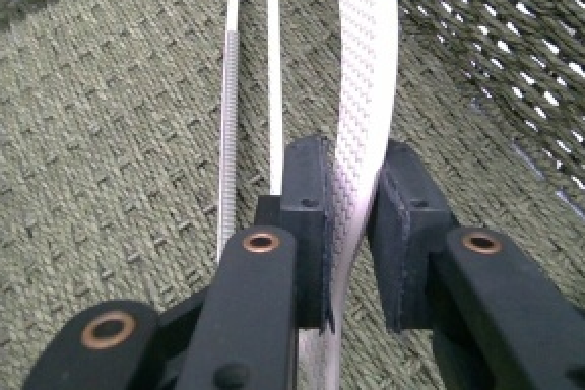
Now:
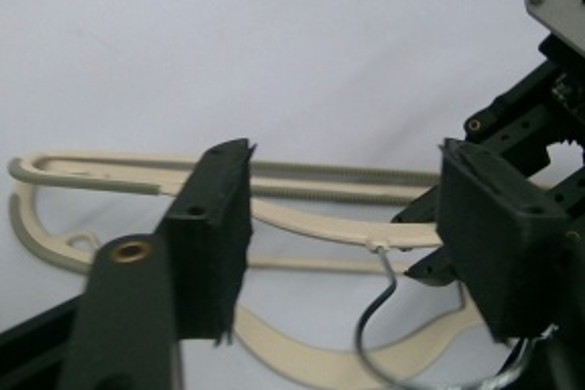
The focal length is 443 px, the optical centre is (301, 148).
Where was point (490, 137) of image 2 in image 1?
moved
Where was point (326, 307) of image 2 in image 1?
out of view
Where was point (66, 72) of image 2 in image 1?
out of view
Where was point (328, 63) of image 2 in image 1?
out of view
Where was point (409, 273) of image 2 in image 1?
moved
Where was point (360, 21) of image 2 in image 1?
out of view
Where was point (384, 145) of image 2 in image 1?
out of view
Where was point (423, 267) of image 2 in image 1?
moved
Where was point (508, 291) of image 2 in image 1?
on the gripper
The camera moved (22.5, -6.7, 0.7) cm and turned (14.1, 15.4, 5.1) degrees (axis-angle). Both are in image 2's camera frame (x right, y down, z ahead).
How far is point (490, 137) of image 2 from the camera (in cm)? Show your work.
In image 1: it moved, so can't triangulate
Depth ≈ 20.6 cm
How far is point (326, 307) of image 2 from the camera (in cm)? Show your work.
In image 1: out of view, so can't triangulate
Depth ≈ 24.7 cm
